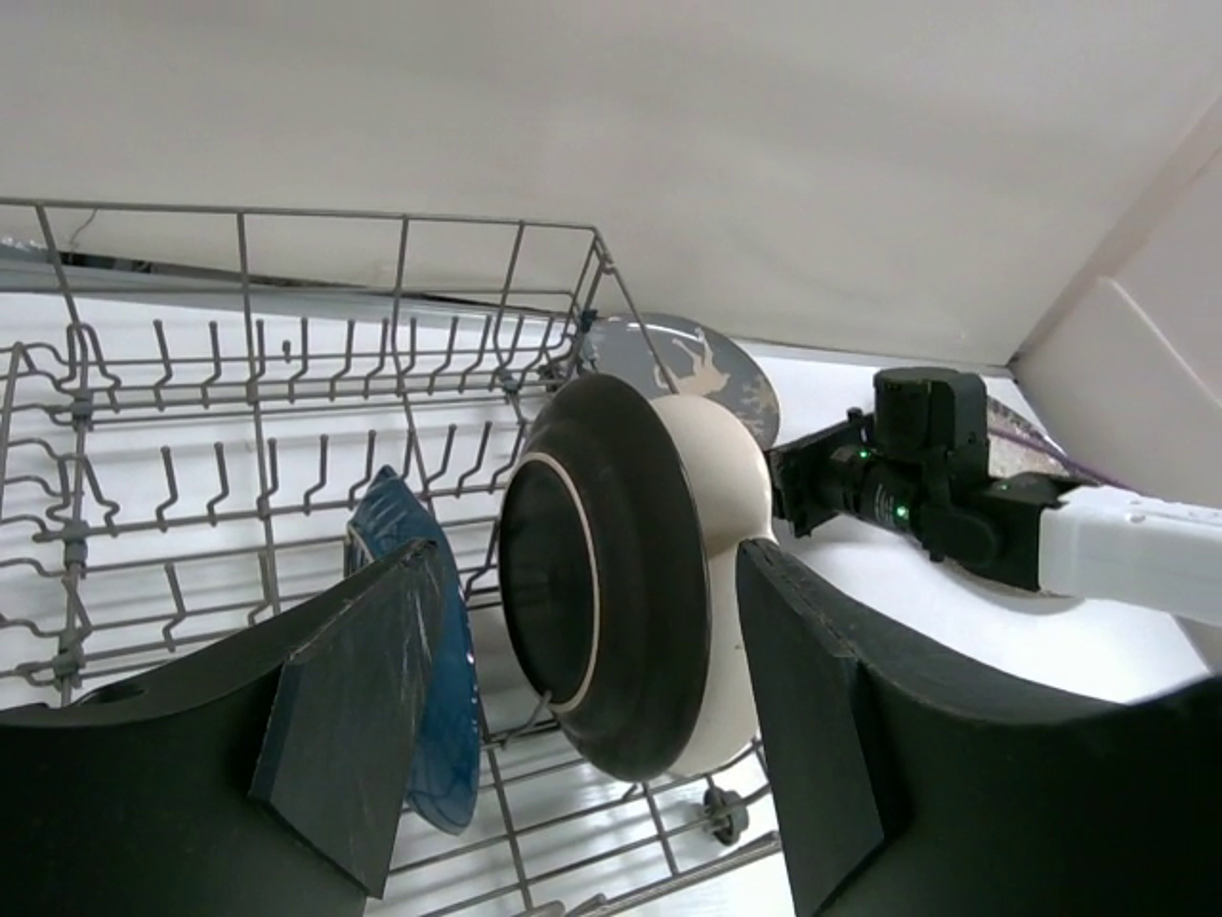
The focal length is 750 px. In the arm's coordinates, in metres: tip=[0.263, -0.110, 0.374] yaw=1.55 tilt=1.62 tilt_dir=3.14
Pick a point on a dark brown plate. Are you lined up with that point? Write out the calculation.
Dark brown plate: at (602, 575)
Going straight down, the gripper lands at: (424, 913)
Offset right in the picture ≈ 0.047 m
Offset up in the picture ≈ 0.105 m
Picture right, in the arm's axes = (cos(yaw), sin(yaw)) = (cos(1.55), sin(1.55)) = (0.021, 1.000)
Picture up, in the arm's axes = (-sin(yaw), cos(yaw)) = (-1.000, 0.021)
Move = offset right * picture right + offset up * picture up = 0.047 * (0.021, 1.000) + 0.105 * (-1.000, 0.021) = (-0.104, 0.049) m
New position = tip + move = (0.263, -0.110) + (-0.104, 0.049) = (0.159, -0.061) m
Length of the move = sqrt((-0.104)^2 + 0.049^2) = 0.115 m
Lined up (within 0.02 m)? 0.115 >= 0.02, so no
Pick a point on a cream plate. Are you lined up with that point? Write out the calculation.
Cream plate: at (724, 497)
Going straight down, the gripper lands at: (424, 913)
Offset right in the picture ≈ 0.100 m
Offset up in the picture ≈ 0.143 m
Picture right, in the arm's axes = (cos(yaw), sin(yaw)) = (cos(1.55), sin(1.55)) = (0.021, 1.000)
Picture up, in the arm's axes = (-sin(yaw), cos(yaw)) = (-1.000, 0.021)
Move = offset right * picture right + offset up * picture up = 0.100 * (0.021, 1.000) + 0.143 * (-1.000, 0.021) = (-0.141, 0.103) m
New position = tip + move = (0.263, -0.110) + (-0.141, 0.103) = (0.122, -0.007) m
Length of the move = sqrt((-0.141)^2 + 0.103^2) = 0.175 m
Lined up (within 0.02 m)? 0.175 >= 0.02, so no
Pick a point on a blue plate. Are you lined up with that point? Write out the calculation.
Blue plate: at (449, 690)
Going straight down, the gripper lands at: (424, 913)
Offset right in the picture ≈ -0.011 m, after correcting for the viewing angle (in raw pixels, the point is right of the landing spot)
Offset up in the picture ≈ 0.064 m
Picture right, in the arm's axes = (cos(yaw), sin(yaw)) = (cos(1.55), sin(1.55)) = (0.021, 1.000)
Picture up, in the arm's axes = (-sin(yaw), cos(yaw)) = (-1.000, 0.021)
Move = offset right * picture right + offset up * picture up = -0.011 * (0.021, 1.000) + 0.064 * (-1.000, 0.021) = (-0.064, -0.010) m
New position = tip + move = (0.263, -0.110) + (-0.064, -0.010) = (0.199, -0.120) m
Length of the move = sqrt((-0.064)^2 + (-0.010)^2) = 0.065 m
Lined up (within 0.02 m)? 0.065 >= 0.02, so no
